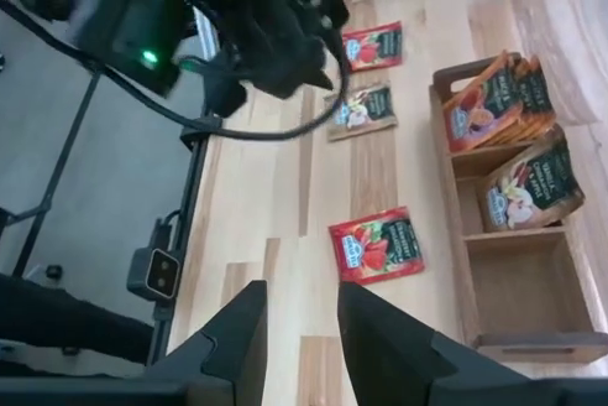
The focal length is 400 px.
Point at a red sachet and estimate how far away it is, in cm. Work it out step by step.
Pixel: (375, 240)
Opposite edges: (336, 258), (415, 238)
Span in the image = √((415 - 336)² + (258 - 238)²) = 81 px
True span ≈ 7.3 cm
Depth = focal length × true span / span in the image = 400 × 7.3 / 81 = 36.0 cm
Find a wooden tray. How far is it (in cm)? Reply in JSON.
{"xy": [525, 301], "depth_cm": 30.2}
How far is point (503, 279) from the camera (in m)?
0.31
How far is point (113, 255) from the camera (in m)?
1.72
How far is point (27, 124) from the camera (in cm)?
253.1
